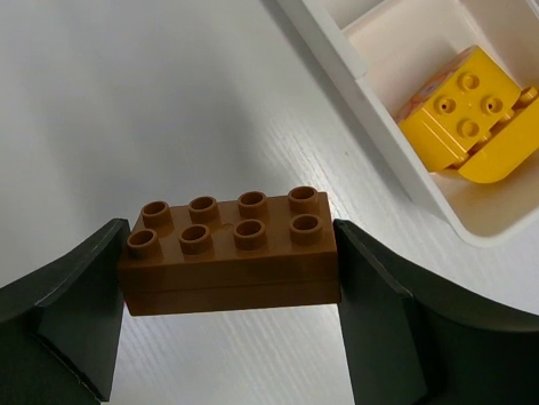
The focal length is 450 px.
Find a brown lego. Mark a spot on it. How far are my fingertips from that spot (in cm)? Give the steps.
Where the fingertips would meet: at (230, 231), depth: about 14.9 cm
Brown lego: at (228, 249), depth: about 12.5 cm
Ahead = object depth - fingertip depth = 12.5 - 14.9 = -2.4 cm
Right of the fingertips: about 0.0 cm
Down from the fingertips: about 0.2 cm
Distance = sqrt(ahead^2 + right^2 + down^2) = sqrt((-2.4)^2 + 0.0^2 + 0.2^2) = 2.4 cm
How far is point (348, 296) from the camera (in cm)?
12.3
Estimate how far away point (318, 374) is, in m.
0.260
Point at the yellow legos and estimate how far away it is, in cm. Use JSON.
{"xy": [465, 120], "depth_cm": 21.4}
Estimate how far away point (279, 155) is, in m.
0.256
